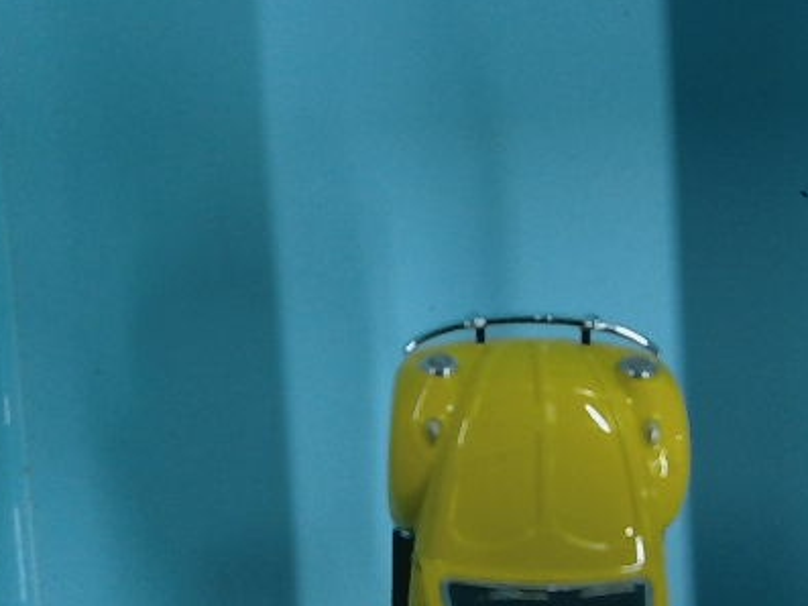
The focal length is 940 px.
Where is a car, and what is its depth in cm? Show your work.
Location: (540, 533)
Opposite edges: (410, 567), (666, 567)
Span in the image = 666 - 410 = 256 px
True span ~ 3.7 cm
Depth = focal length * true span / span in the image = 940 * 3.7 / 256 = 13.6 cm
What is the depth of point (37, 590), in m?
0.219
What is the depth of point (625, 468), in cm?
13.8
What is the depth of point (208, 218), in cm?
21.6
